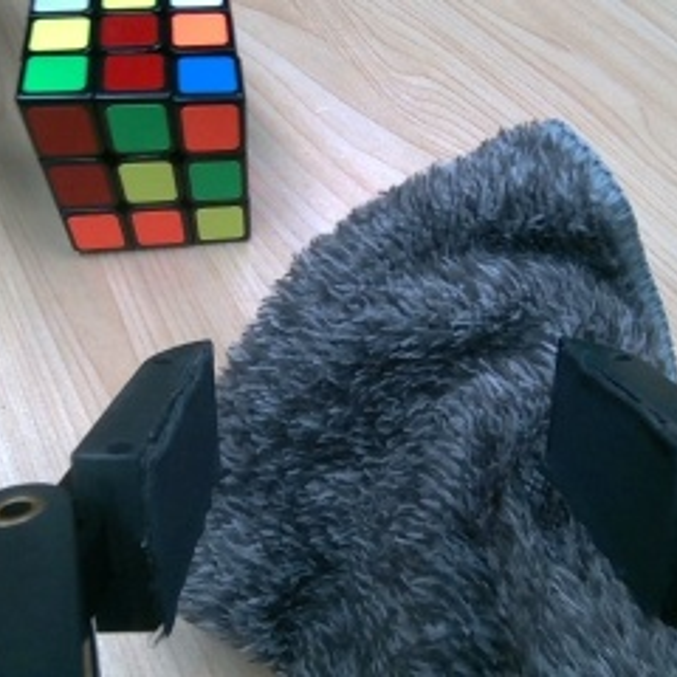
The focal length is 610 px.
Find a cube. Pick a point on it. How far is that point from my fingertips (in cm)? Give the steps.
Where the fingertips would meet: at (379, 385), depth ≈ 11.2 cm
Cube: at (131, 88), depth ≈ 15.2 cm
Forward = object depth − fingertip depth = 15.2 − 11.2 = 4.0 cm
Right of the fingertips ≈ -5.9 cm
Down from the fingertips ≈ -7.1 cm
Straight-line distance = √(forward² + right² + down²) = √(4.0² + (-5.9)² + (-7.1)²) = 10.1 cm
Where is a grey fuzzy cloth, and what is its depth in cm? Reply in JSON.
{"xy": [396, 559], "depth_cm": 11.1}
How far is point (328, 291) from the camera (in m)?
0.122
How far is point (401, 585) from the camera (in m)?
0.108
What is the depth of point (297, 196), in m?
0.214
